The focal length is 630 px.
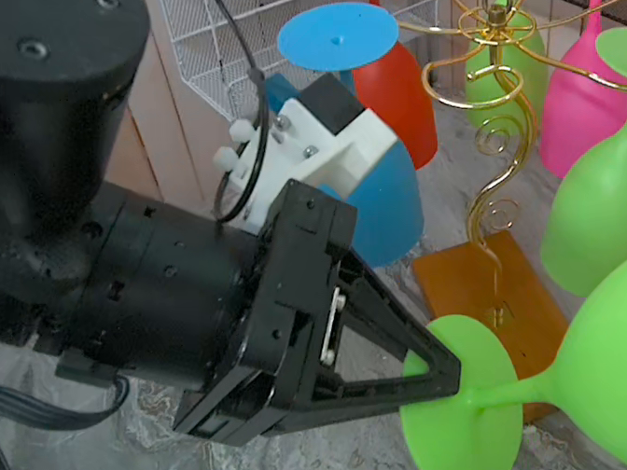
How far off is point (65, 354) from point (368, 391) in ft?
0.33

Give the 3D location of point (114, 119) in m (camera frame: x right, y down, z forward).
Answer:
(-0.049, -0.029, 0.184)

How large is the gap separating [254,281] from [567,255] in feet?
0.90

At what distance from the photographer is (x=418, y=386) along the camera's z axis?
10.34 inches

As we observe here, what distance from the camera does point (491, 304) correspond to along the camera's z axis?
632mm

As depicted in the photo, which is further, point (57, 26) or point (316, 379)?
point (316, 379)

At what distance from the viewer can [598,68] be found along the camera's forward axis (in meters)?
0.45

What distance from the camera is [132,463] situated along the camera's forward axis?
0.62 meters

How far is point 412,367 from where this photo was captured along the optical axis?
270 millimetres

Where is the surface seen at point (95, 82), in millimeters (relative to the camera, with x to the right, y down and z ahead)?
(-48, -34, 164)

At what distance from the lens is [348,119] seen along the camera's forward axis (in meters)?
0.29

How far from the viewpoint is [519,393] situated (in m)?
0.25

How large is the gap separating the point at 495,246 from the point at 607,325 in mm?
513

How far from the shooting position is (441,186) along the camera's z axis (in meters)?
0.81

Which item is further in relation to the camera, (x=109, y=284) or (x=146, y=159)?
(x=146, y=159)

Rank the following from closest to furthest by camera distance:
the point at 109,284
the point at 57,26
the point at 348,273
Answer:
the point at 57,26
the point at 109,284
the point at 348,273

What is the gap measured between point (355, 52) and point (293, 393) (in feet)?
0.71

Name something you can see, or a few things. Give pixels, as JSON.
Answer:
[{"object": "wine glass rack", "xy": [491, 21]}]
